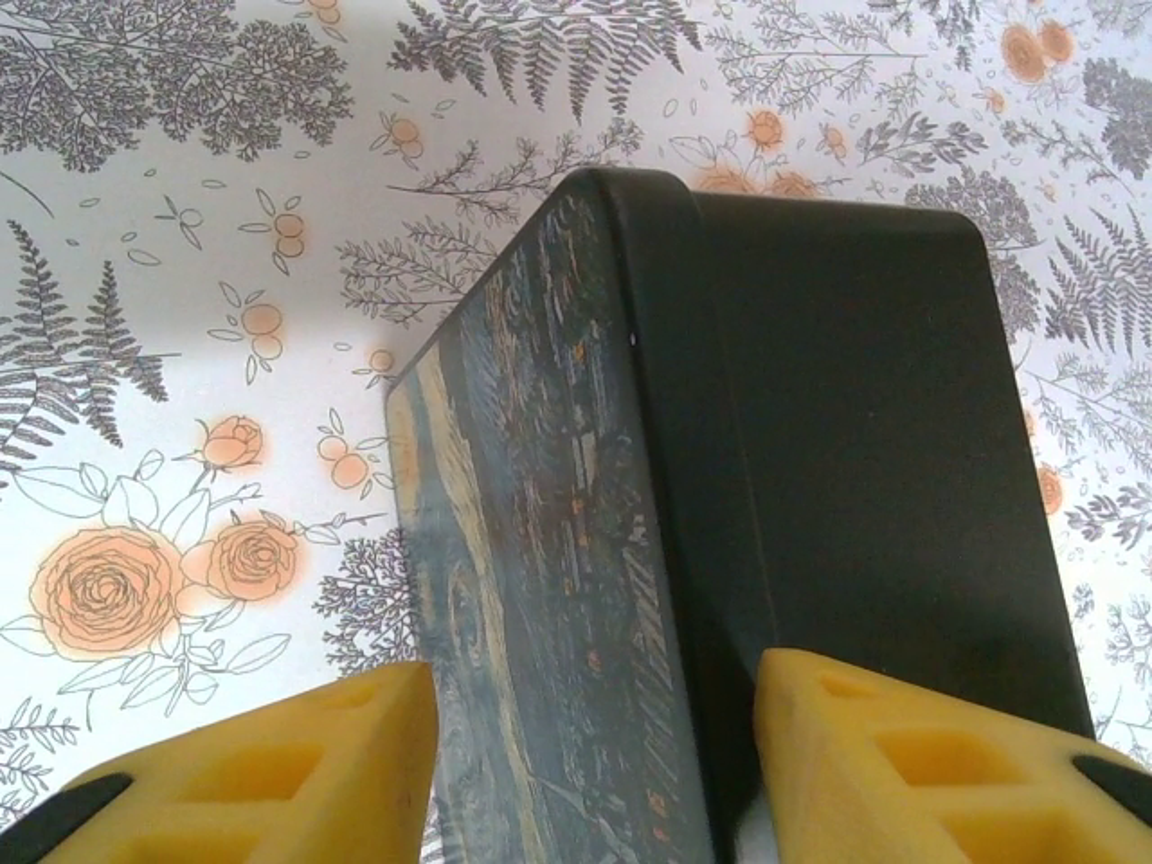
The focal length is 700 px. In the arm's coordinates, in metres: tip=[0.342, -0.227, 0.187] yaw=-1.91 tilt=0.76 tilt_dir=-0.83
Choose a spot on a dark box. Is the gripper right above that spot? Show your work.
Dark box: at (710, 431)
Going straight down, the gripper lands at: (395, 619)
Offset right in the image: about 0.015 m
Offset up in the image: about 0.035 m
Image right, in the arm's axes = (cos(yaw), sin(yaw)) = (cos(-1.91), sin(-1.91)) = (-0.333, -0.943)
Image up, in the arm's axes = (-sin(yaw), cos(yaw)) = (0.943, -0.333)
Move = offset right * image right + offset up * image up = 0.015 * (-0.333, -0.943) + 0.035 * (0.943, -0.333) = (0.028, -0.026) m
Target = tip + move = (0.342, -0.227) + (0.028, -0.026) = (0.370, -0.253) m
Length of the move = sqrt(0.028^2 + (-0.026)^2) = 0.038 m
Lined up (within 0.02 m)? 0.038 >= 0.02, so no
